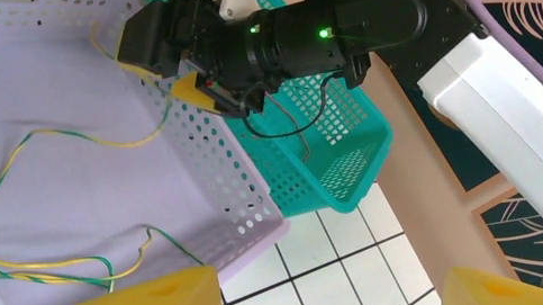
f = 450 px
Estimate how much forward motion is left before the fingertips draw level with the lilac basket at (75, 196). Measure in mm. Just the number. 262
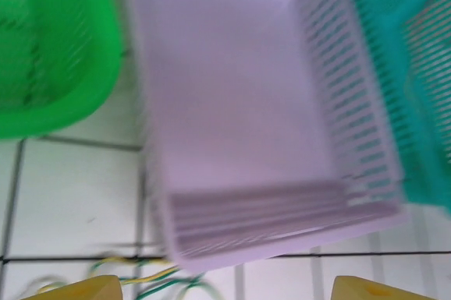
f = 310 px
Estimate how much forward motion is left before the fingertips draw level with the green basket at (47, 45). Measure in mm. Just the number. 220
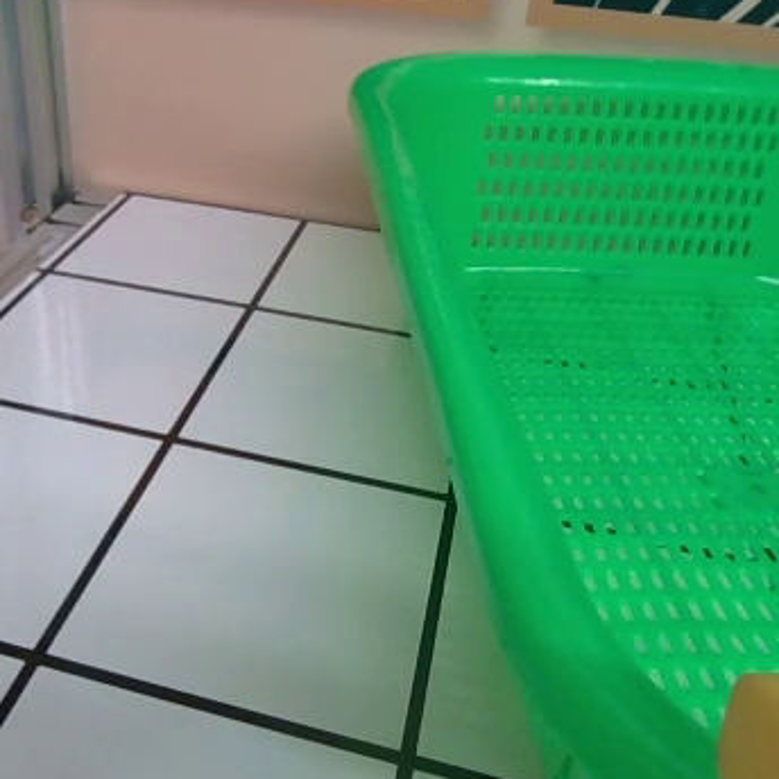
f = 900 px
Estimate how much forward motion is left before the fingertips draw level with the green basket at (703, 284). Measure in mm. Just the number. 328
